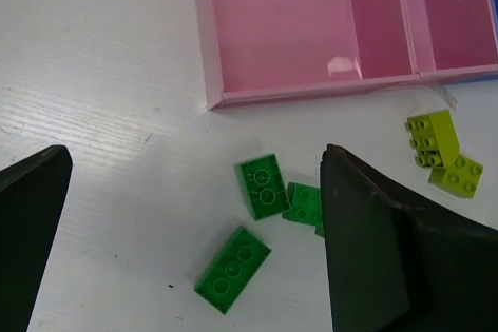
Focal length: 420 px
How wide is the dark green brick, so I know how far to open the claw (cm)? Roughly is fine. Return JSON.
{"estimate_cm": 3}
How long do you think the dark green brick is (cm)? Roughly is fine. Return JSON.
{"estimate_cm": 6}
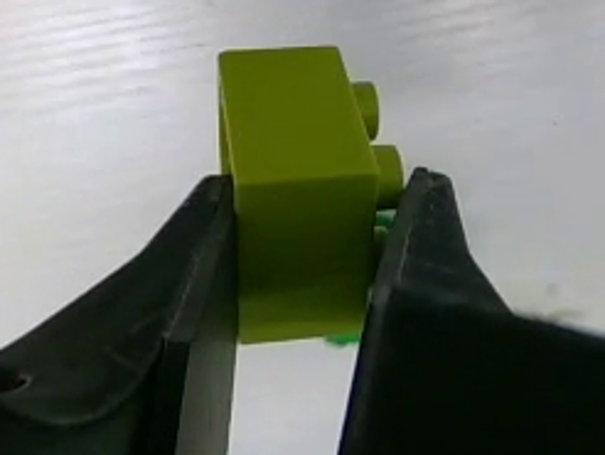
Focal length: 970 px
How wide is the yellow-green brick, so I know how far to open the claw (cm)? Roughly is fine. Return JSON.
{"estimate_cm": 2}
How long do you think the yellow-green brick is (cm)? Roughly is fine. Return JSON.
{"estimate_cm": 4}
